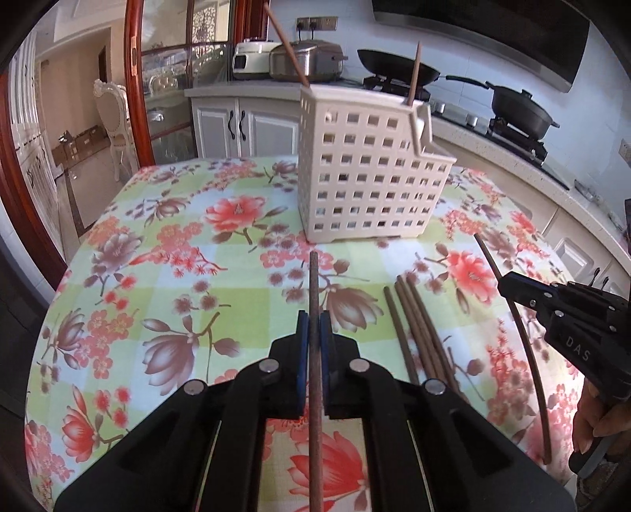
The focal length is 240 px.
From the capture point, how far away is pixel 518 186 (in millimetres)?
433

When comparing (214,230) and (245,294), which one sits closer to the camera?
(245,294)

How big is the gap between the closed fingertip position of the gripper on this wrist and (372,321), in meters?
0.084

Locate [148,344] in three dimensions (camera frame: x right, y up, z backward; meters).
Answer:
(-0.138, -0.071, -0.158)

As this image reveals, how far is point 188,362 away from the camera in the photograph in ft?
0.509

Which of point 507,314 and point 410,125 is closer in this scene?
point 410,125

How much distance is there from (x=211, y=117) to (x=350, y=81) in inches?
27.03

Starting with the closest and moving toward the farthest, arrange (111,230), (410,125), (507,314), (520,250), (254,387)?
1. (254,387)
2. (410,125)
3. (507,314)
4. (111,230)
5. (520,250)

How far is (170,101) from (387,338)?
60.26 inches

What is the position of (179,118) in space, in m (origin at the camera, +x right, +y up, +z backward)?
(-0.777, 0.809, -1.071)

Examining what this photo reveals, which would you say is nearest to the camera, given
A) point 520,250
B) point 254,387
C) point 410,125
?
point 254,387

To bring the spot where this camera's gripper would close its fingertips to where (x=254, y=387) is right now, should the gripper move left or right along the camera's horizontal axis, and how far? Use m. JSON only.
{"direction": "left", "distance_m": 0.017}

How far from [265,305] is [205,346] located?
0.062 metres

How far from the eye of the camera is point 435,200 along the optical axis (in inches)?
9.34

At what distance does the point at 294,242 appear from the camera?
0.256 meters

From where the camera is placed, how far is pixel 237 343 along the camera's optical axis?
173mm

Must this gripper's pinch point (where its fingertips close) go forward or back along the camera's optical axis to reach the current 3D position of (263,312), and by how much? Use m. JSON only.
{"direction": "forward", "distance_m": 0.064}

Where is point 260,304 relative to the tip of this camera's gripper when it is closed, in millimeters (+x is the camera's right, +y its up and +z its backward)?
(-46, -4, -68)

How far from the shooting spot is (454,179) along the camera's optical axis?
43.7 cm

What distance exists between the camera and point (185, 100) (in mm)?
1036

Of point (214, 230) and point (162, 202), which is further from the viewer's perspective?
point (162, 202)

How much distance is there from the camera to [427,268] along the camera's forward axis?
9.59 inches

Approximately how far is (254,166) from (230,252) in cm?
20.8

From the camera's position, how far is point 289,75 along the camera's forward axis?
800 mm

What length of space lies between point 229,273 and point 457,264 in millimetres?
251

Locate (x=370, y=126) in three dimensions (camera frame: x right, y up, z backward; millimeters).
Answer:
(45, 105, -169)

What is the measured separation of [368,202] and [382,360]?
0.472 ft
